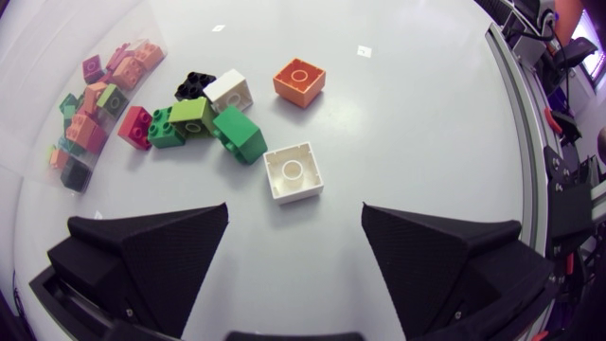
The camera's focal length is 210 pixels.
The length of the dark green brick at x=240, y=134 is what?
1: 4.3 centimetres
2: 2.0 centimetres
1
How far do you reckon the orange brick at x=298, y=80 is from the dark green brick at x=240, y=134?
1: 3.3 centimetres
2: 6.7 centimetres
3: 13.6 centimetres
2
Along the viewing direction, how far away is the white brick at x=291, y=172?
1: 32.9 centimetres
2: 49.9 centimetres
3: 14.3 centimetres
4: 21.7 centimetres
3
Compute the depth of the light green brick at x=180, y=123 in camera coordinates.
1: 4.9 centimetres
2: 15.8 centimetres
3: 10.7 centimetres
4: 7.3 centimetres
2
